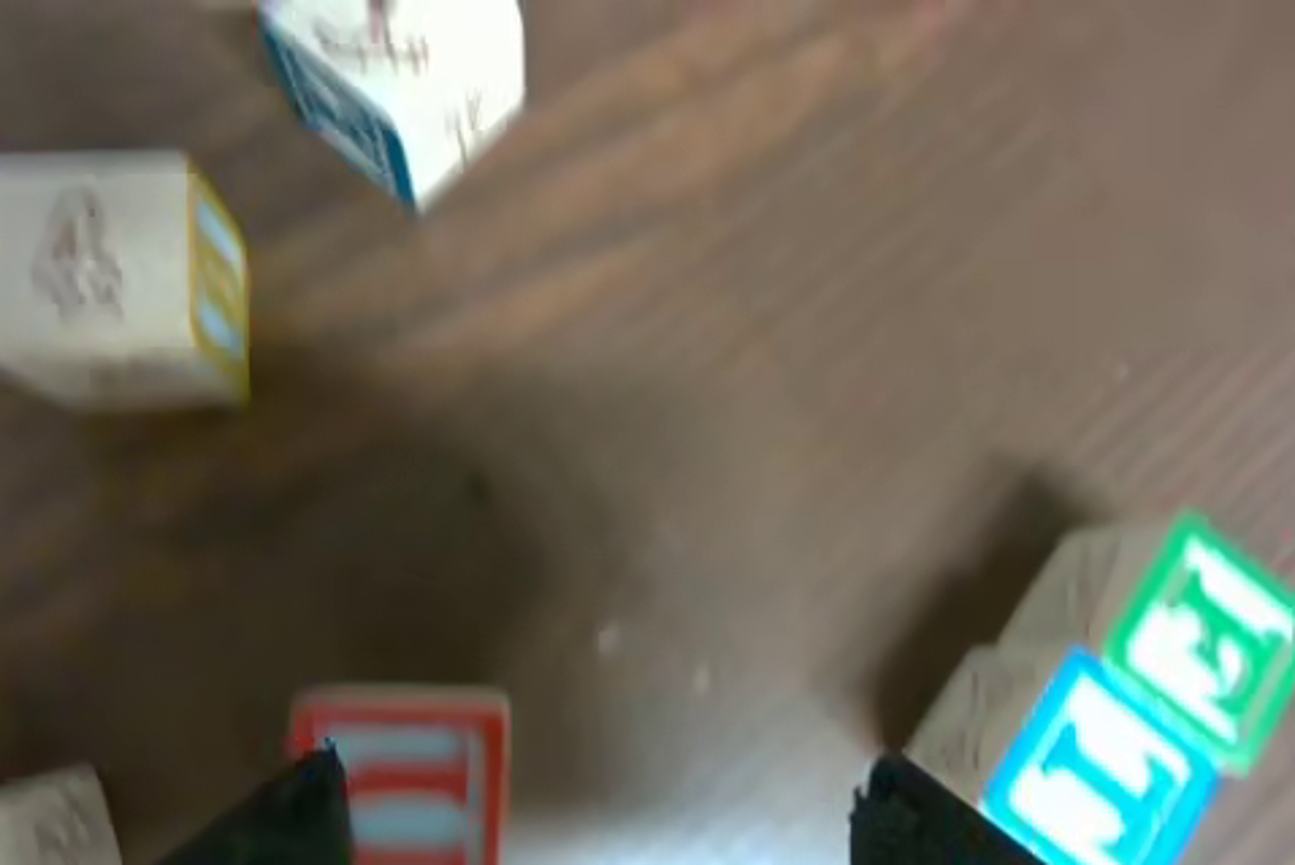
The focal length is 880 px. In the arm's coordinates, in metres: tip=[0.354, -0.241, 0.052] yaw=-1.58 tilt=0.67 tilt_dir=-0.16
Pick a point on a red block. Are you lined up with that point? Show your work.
Red block: pixel (405, 809)
Going straight down, the gripper lands at: (557, 752)
Gap right in the picture ≈ -0.023 m
Gap up in the picture ≈ -0.004 m
Picture right, in the arm's axes = (cos(yaw), sin(yaw)) = (cos(-1.58), sin(-1.58)) = (-0.009, -1.000)
Picture up, in the arm's axes = (-sin(yaw), cos(yaw)) = (1.000, -0.009)
Move = gap right × picture right + gap up × picture up = -0.023 × (-0.009, -1.000) + (-0.004) × (1.000, -0.009) = (-0.004, 0.023) m
Goal = tip + move = (0.354, -0.241) + (-0.004, 0.023) = (0.350, -0.218) m
Length of the move = √((-0.004)² + 0.023²) = 0.023 m
Lined up (within 0.02 m)? 0.023 ≥ 0.02, so no
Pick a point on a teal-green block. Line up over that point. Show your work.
Teal-green block: pixel (1209, 630)
Going straight down, the gripper lands at: (557, 752)
Gap right in the picture ≈ 0.099 m
Gap up in the picture ≈ 0.021 m
Picture right, in the arm's axes = (cos(yaw), sin(yaw)) = (cos(-1.58), sin(-1.58)) = (-0.009, -1.000)
Picture up, in the arm's axes = (-sin(yaw), cos(yaw)) = (1.000, -0.009)
Move = gap right × picture right + gap up × picture up = 0.099 × (-0.009, -1.000) + 0.021 × (1.000, -0.009) = (0.020, -0.099) m
Goal = tip + move = (0.354, -0.241) + (0.020, -0.099) = (0.374, -0.340) m
Length of the move = √(0.020² + (-0.099)²) = 0.101 m
Lined up already (within 0.02 m)? 0.101 ≥ 0.02, so no
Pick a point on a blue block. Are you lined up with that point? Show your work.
Blue block: pixel (1098, 795)
Going straight down, the gripper lands at: (557, 752)
Gap right in the picture ≈ 0.078 m
Gap up in the picture ≈ -0.003 m
Picture right, in the arm's axes = (cos(yaw), sin(yaw)) = (cos(-1.58), sin(-1.58)) = (-0.009, -1.000)
Picture up, in the arm's axes = (-sin(yaw), cos(yaw)) = (1.000, -0.009)
Move = gap right × picture right + gap up × picture up = 0.078 × (-0.009, -1.000) + (-0.003) × (1.000, -0.009) = (-0.004, -0.078) m
Goal = tip + move = (0.354, -0.241) + (-0.004, -0.078) = (0.350, -0.319) m
Length of the move = √((-0.004)² + (-0.078)²) = 0.078 m
Lined up (within 0.02 m)? 0.078 ≥ 0.02, so no
